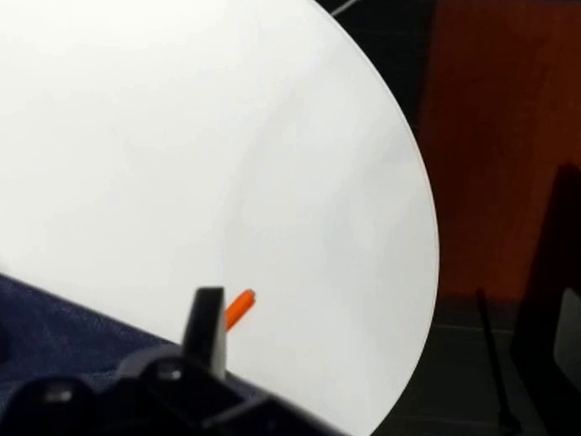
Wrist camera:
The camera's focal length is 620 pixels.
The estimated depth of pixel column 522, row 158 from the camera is 1483 mm.
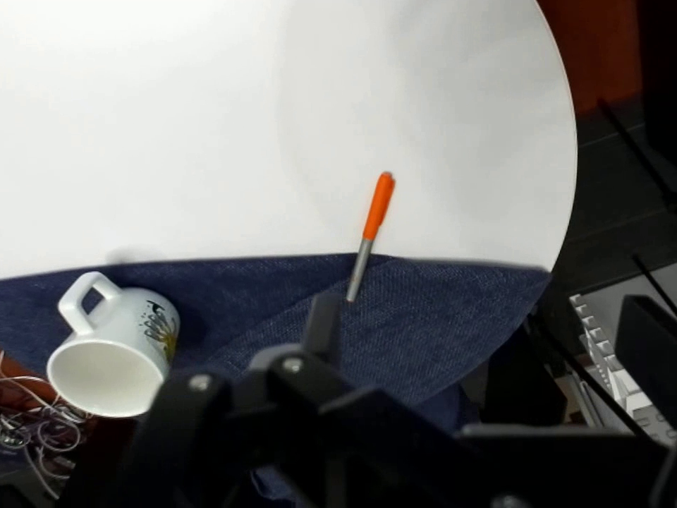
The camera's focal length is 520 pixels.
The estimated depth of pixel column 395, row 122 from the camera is 424 mm.
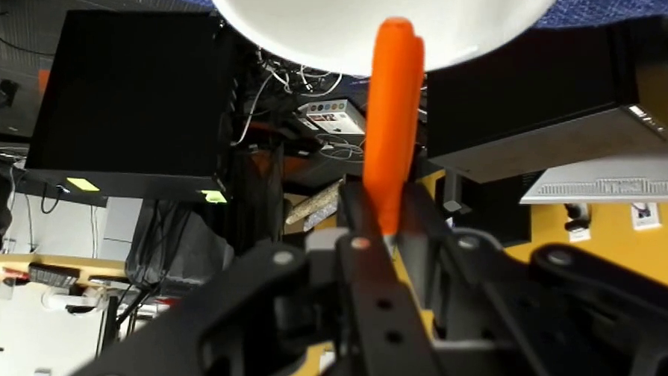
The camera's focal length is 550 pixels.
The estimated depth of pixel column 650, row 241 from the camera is 1541 mm.
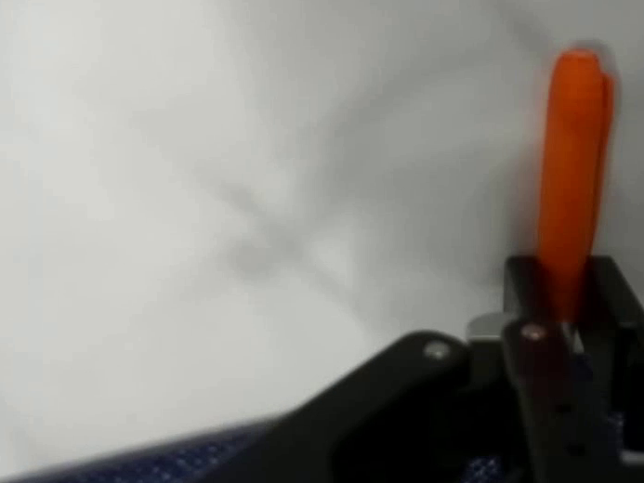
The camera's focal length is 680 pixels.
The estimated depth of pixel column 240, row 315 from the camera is 176 mm.
